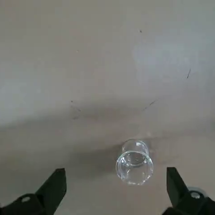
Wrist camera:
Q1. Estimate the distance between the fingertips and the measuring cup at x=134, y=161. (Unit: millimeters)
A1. 143 mm

